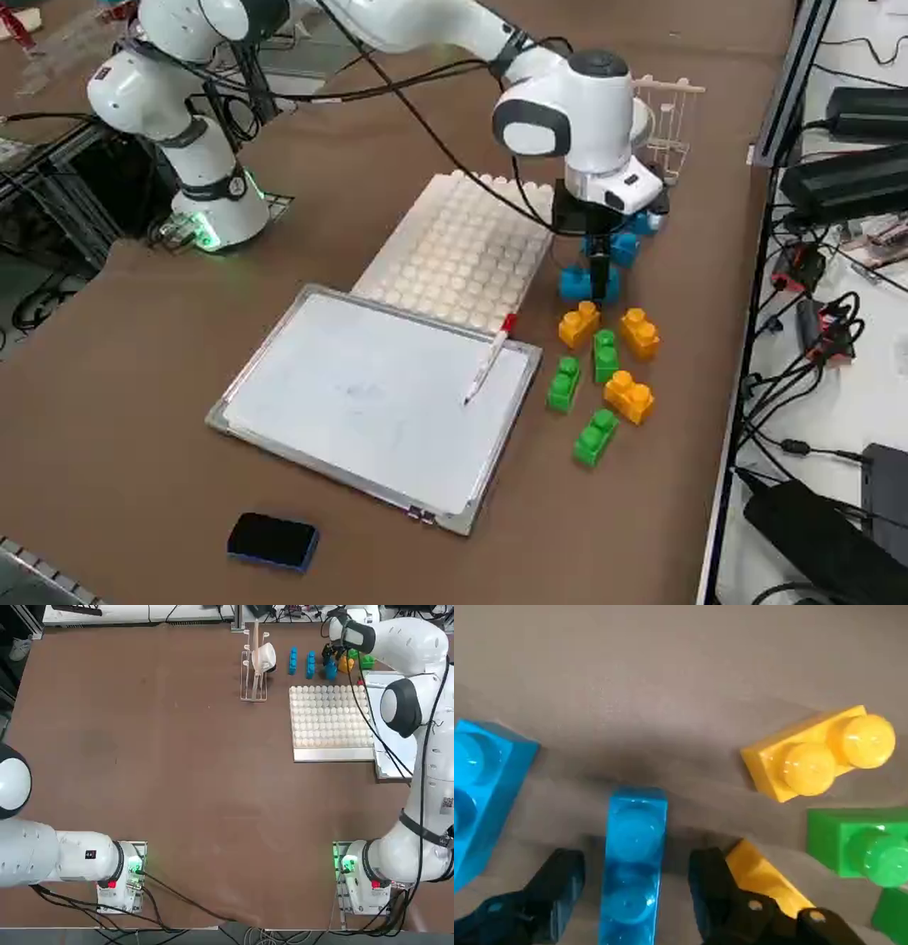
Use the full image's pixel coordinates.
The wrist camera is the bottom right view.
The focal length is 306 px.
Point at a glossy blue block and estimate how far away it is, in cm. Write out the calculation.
Pixel: (635, 874)
Edges: (603, 866), (661, 870)
Size in pixels = √((661 - 603)² + (870 - 866)²) = 58 px
Physical size ≈ 2.7 cm
Depth = focal length · physical size / size in pixels = 306 · 2.7 / 58 = 14.2 cm
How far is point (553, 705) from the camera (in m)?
0.194
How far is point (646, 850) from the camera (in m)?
0.143
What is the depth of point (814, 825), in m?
0.196
